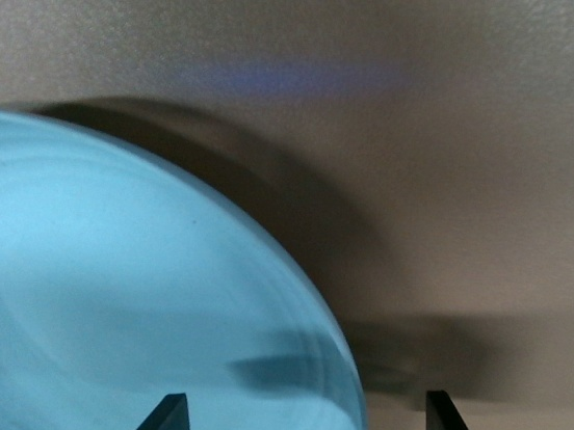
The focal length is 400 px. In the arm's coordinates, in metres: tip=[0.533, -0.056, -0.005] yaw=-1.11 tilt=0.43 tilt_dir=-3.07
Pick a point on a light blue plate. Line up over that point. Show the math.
Light blue plate: at (156, 312)
Where the gripper would land: (308, 397)
Offset right in the image ~ -0.054 m
Offset up in the image ~ 0.041 m
Image right, in the arm's axes = (cos(yaw), sin(yaw)) = (cos(-1.11), sin(-1.11)) = (0.445, -0.896)
Image up, in the arm's axes = (-sin(yaw), cos(yaw)) = (0.896, 0.445)
Move = offset right * image right + offset up * image up = -0.054 * (0.445, -0.896) + 0.041 * (0.896, 0.445) = (0.013, 0.067) m
New position = tip + move = (0.533, -0.056) + (0.013, 0.067) = (0.546, 0.011) m
Distance to move = sqrt(0.013**2 + 0.067**2) = 0.068 m
Lined up before moving (within 0.02 m)? 0.068 >= 0.02, so no
